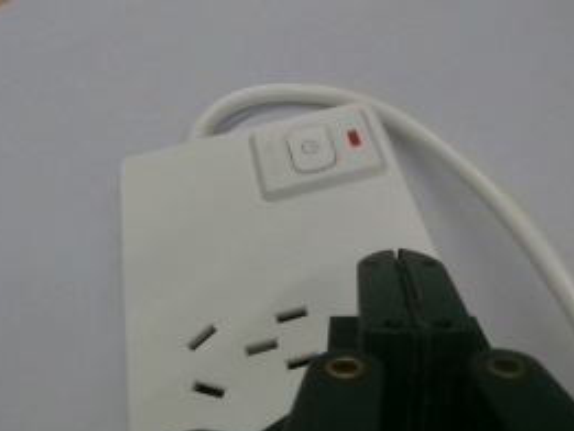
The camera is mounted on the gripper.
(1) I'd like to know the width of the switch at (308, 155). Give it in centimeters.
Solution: Approximately 1.2 cm
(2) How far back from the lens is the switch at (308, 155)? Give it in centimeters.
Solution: Approximately 14.7 cm
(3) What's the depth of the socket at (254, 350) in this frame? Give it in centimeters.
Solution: Approximately 11.9 cm
